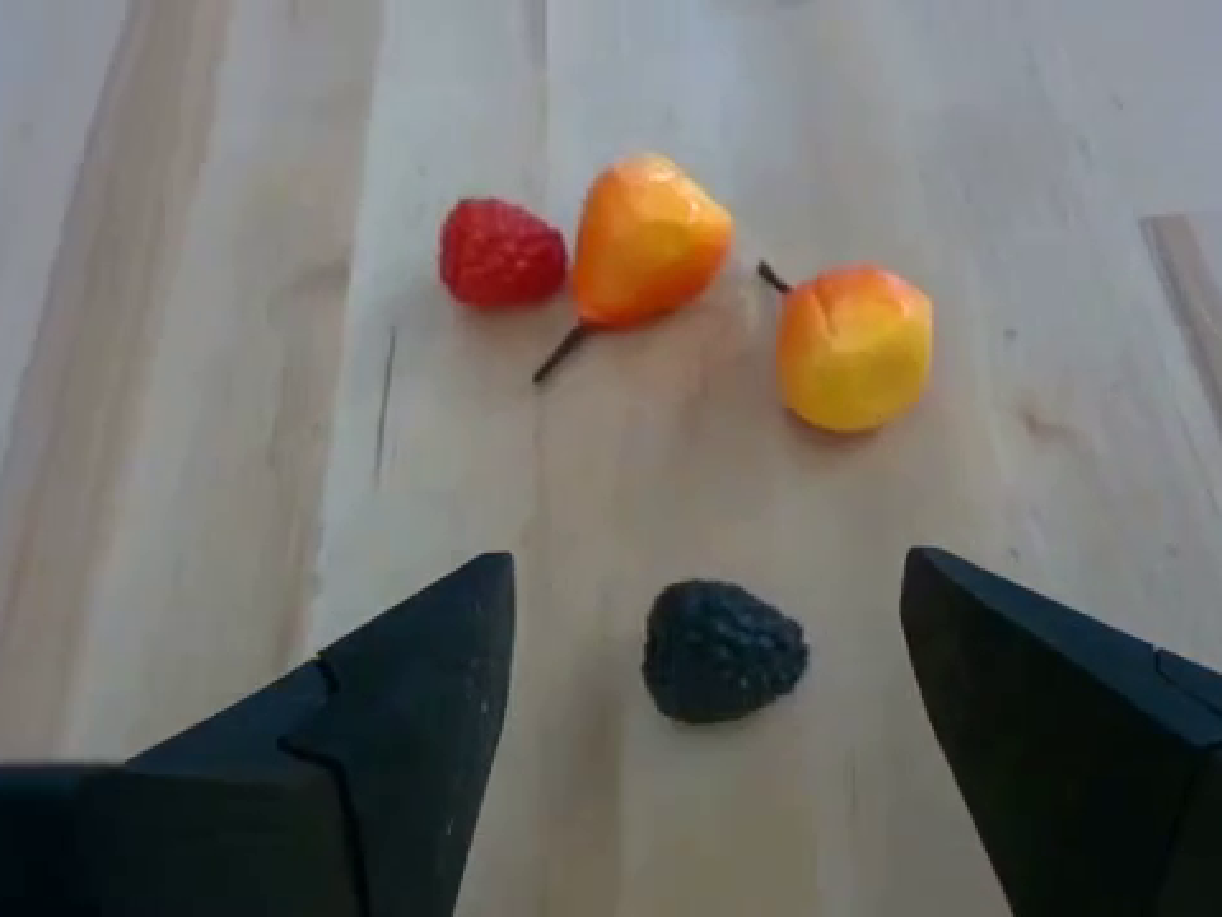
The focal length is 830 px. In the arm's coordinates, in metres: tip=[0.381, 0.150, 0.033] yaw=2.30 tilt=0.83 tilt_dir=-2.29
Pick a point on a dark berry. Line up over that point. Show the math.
Dark berry: pixel (726, 648)
Going straight down, the gripper lands at: (739, 639)
Offset right in the picture ~ -0.002 m
Offset up in the picture ~ -0.001 m
Picture right, in the arm's axes = (cos(yaw), sin(yaw)) = (cos(2.30), sin(2.30)) = (-0.666, 0.746)
Picture up, in the arm's axes = (-sin(yaw), cos(yaw)) = (-0.746, -0.666)
Move = offset right * picture right + offset up * picture up = -0.002 * (-0.666, 0.746) + (-0.001) * (-0.746, -0.666) = (0.002, -0.001) m
New position = tip + move = (0.381, 0.150) + (0.002, -0.001) = (0.383, 0.149) m
Distance to move = sqrt(0.002**2 + (-0.001)**2) = 0.002 m
Already lined up (within 0.02 m)? 0.002 < 0.02, so yes
